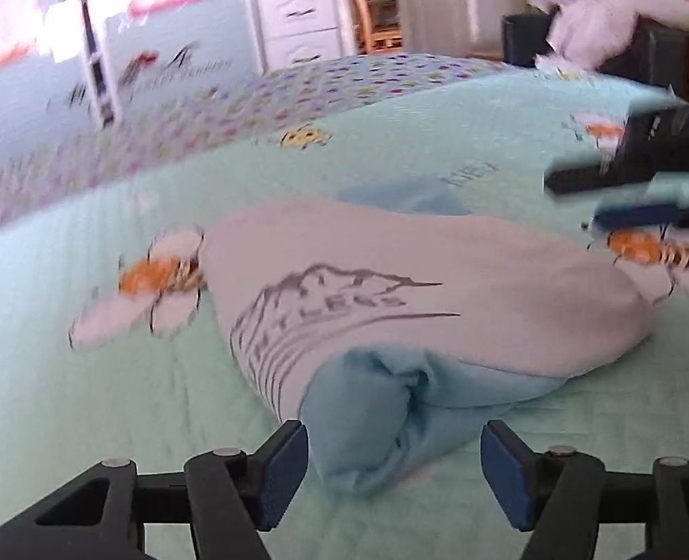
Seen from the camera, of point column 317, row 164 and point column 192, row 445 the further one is point column 317, row 164.
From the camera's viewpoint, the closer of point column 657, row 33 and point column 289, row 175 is point column 289, row 175.
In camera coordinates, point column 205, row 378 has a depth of 281 millimetres.
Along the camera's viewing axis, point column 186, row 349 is 309 millimetres out.
